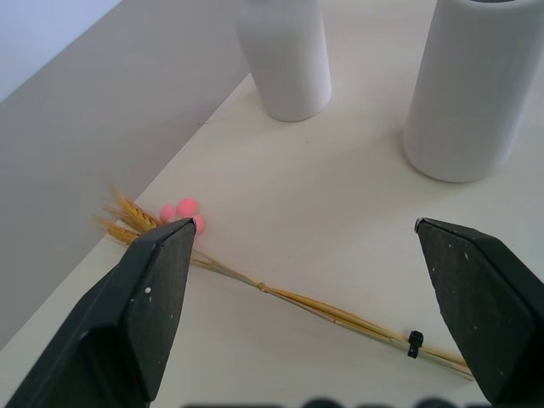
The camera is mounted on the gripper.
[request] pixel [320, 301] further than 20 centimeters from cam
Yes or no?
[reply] yes
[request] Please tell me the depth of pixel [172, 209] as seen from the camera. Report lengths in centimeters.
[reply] About 31.7 centimeters from the camera.
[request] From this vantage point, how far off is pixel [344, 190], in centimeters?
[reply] Roughly 28.7 centimeters from the viewpoint.
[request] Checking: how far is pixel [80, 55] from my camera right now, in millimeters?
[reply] Roughly 555 millimeters from the viewpoint.
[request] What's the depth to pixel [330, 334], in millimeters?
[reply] Maybe 228 millimeters.
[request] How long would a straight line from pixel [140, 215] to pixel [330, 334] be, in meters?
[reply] approx 0.184 meters
